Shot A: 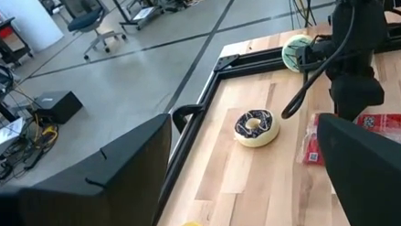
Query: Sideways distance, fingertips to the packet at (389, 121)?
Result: 24.6 centimetres right
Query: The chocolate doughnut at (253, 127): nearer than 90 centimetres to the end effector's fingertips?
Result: yep
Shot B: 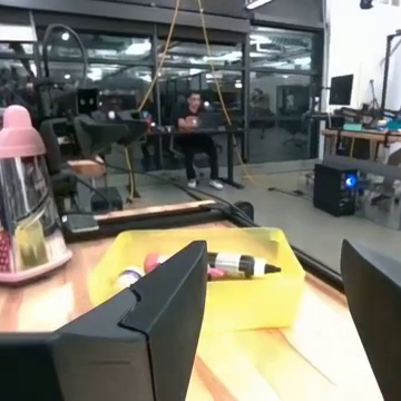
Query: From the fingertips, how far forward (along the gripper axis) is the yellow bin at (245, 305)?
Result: 25.9 centimetres
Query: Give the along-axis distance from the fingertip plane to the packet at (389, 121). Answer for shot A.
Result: 29.6 centimetres
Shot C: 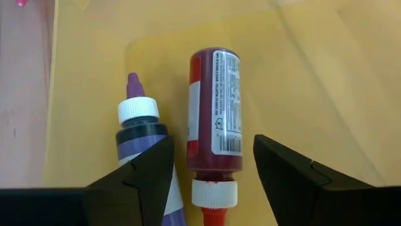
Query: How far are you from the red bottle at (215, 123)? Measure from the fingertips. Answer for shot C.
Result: 1.5 centimetres
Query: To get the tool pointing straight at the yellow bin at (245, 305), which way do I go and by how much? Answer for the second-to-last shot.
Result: 1.2 centimetres left and 21.2 centimetres down
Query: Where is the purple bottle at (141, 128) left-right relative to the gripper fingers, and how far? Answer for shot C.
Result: 4.8 centimetres left
